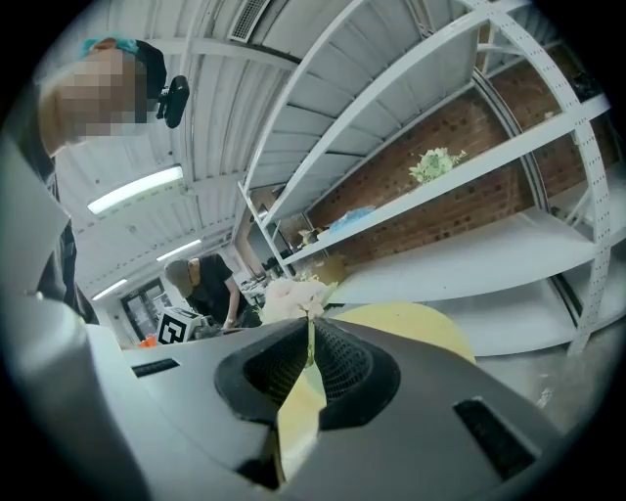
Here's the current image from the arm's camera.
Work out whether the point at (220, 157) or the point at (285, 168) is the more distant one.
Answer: point at (220, 157)
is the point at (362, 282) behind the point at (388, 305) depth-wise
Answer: yes
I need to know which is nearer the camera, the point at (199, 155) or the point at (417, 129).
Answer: point at (417, 129)
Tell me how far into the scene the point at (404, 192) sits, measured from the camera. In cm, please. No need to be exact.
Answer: 99
